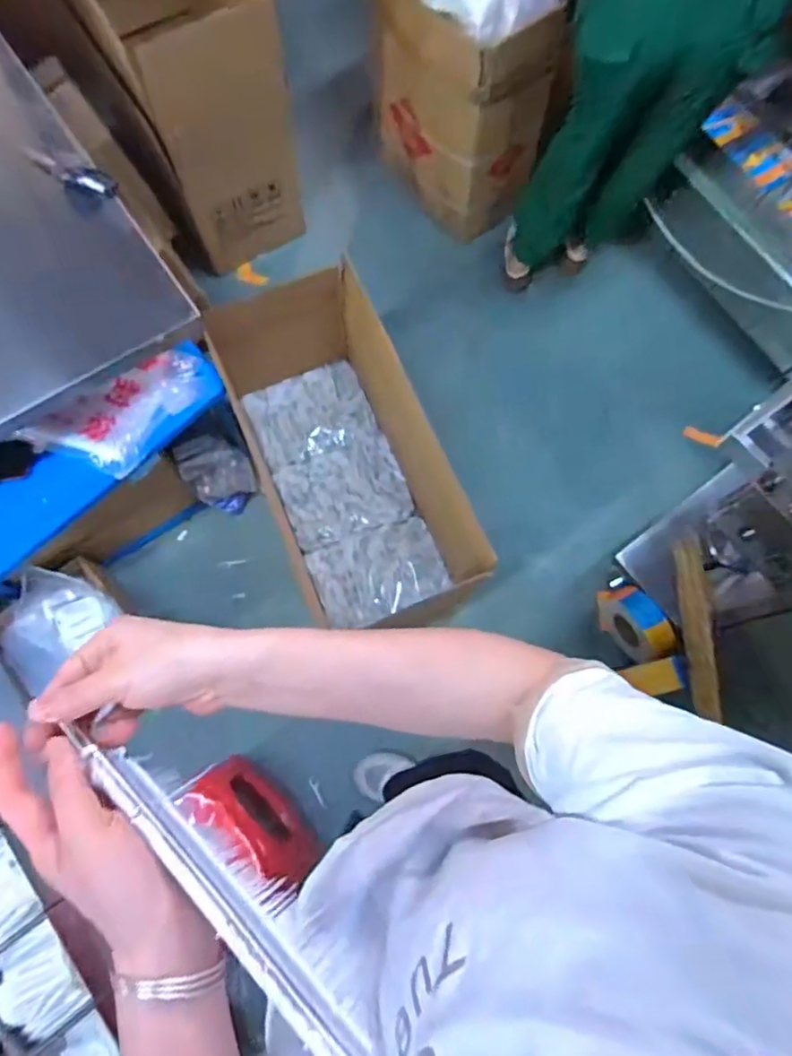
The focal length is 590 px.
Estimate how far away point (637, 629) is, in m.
1.27
